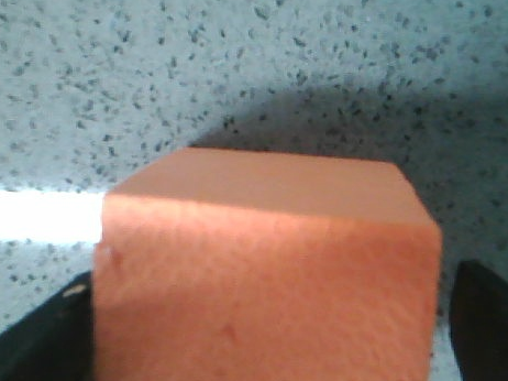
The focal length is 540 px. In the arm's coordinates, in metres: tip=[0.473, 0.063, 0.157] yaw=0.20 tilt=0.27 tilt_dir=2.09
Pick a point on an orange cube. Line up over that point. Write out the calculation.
Orange cube: at (266, 293)
Spot straight below the gripper: (291, 309)
Gap right in the image ~ -0.002 m
Gap up in the image ~ 0.012 m
Image right, in the arm's axes = (cos(yaw), sin(yaw)) = (cos(0.20), sin(0.20)) = (0.980, 0.199)
Image up, in the arm's axes = (-sin(yaw), cos(yaw)) = (-0.199, 0.980)
Move = gap right * image right + gap up * image up = -0.002 * (0.980, 0.199) + 0.012 * (-0.199, 0.980) = (-0.004, 0.011) m
Target = tip + move = (0.473, 0.063) + (-0.004, 0.011) = (0.469, 0.074) m
Distance to move = sqrt((-0.004)**2 + 0.011**2) = 0.012 m
Lined up already (within 0.02 m)? 0.012 < 0.02, so yes
